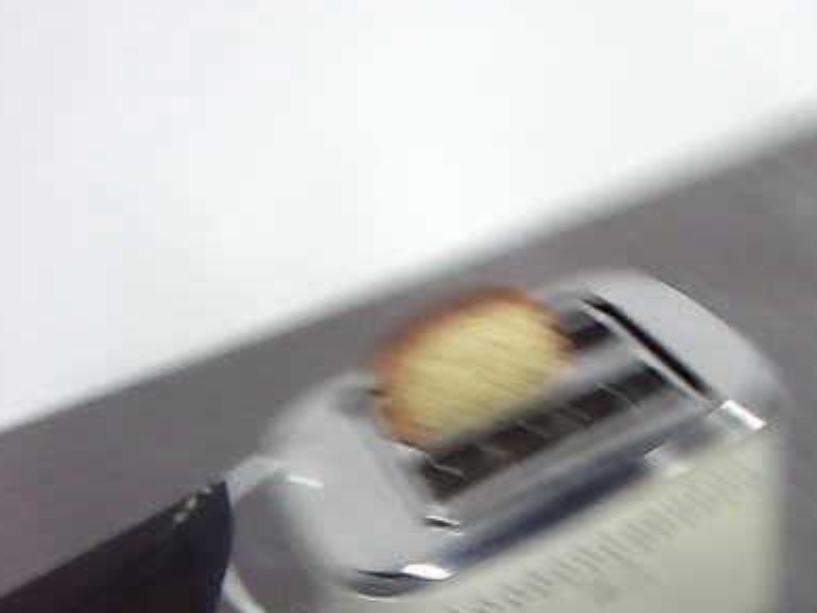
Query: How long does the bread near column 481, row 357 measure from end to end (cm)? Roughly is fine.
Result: 10 cm
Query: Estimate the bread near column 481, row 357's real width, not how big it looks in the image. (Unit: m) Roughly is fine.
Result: 0.07 m
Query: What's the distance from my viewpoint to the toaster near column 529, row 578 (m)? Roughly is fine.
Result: 0.44 m
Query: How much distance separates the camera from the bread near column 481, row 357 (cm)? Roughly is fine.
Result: 50 cm
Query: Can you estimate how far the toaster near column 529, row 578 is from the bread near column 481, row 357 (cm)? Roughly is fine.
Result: 12 cm
